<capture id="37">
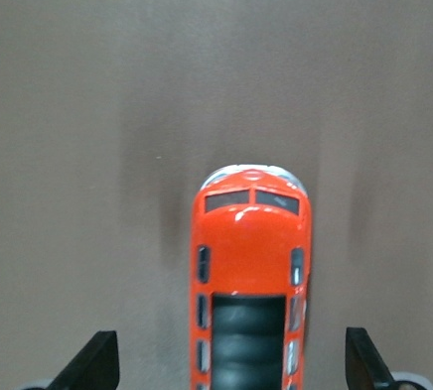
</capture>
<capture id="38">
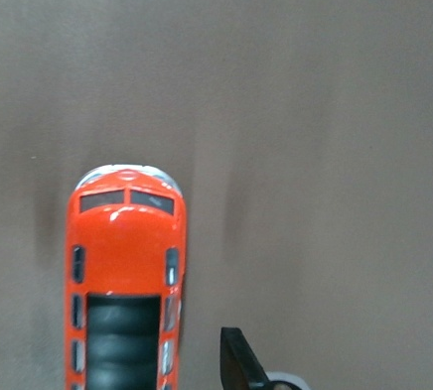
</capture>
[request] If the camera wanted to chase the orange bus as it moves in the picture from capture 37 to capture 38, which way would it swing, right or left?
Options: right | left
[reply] left
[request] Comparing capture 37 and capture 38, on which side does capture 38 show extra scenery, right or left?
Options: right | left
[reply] right
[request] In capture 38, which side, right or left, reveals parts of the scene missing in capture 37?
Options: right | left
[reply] right
